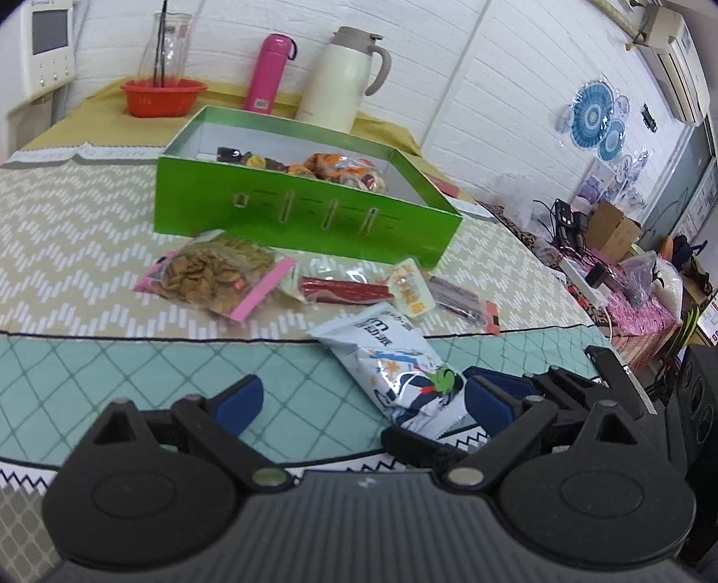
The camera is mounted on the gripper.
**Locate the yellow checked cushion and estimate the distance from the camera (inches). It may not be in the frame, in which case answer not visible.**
not visible

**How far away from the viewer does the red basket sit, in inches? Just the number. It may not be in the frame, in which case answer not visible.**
17

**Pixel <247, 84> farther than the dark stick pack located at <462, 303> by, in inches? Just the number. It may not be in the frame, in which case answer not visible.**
12

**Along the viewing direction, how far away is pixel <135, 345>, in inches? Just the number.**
6

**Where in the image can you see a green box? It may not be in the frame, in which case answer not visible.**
<296, 211>

